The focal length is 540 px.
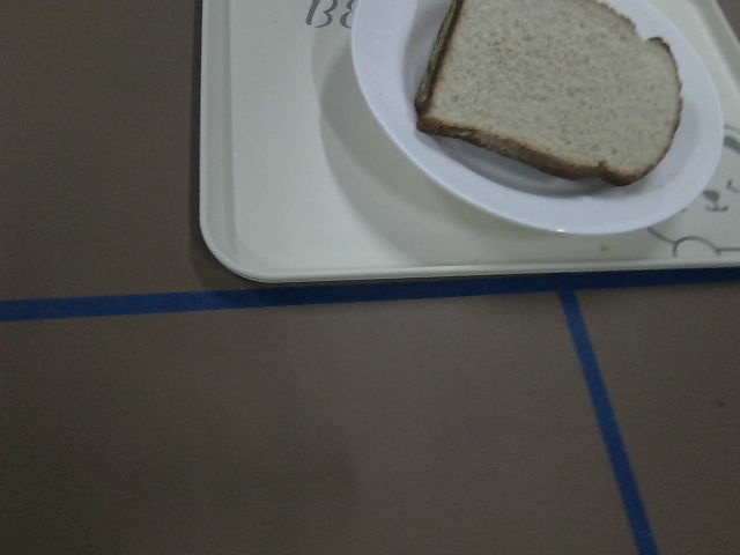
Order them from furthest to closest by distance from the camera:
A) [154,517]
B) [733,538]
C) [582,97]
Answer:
[582,97] → [733,538] → [154,517]

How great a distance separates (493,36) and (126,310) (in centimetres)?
23.5

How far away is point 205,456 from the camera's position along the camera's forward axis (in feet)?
0.761

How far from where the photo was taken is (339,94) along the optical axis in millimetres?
323

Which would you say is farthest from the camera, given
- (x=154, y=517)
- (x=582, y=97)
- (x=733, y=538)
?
(x=582, y=97)

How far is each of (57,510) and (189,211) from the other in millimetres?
146

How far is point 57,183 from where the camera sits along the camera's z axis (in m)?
0.272

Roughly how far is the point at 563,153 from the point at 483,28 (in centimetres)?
8.0

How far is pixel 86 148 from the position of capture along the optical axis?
28.3 centimetres

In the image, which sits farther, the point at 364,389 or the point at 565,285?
the point at 565,285

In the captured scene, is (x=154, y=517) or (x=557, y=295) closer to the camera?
(x=154, y=517)

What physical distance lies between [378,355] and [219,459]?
0.086 meters

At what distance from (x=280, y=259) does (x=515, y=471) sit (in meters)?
0.152

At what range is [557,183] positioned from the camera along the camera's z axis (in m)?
0.310

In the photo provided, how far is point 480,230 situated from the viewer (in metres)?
0.298

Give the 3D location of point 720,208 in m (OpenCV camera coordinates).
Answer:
(0.217, -0.045, 0.333)

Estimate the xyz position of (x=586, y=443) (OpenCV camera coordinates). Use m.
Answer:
(0.105, 0.079, 0.260)

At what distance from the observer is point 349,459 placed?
0.241m

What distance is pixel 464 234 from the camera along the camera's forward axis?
29.6 cm

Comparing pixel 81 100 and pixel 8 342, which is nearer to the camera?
pixel 8 342

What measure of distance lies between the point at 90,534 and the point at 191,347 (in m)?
0.084

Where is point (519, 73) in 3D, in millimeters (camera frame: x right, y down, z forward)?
(80, -112, 290)

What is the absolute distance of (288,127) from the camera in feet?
1.007
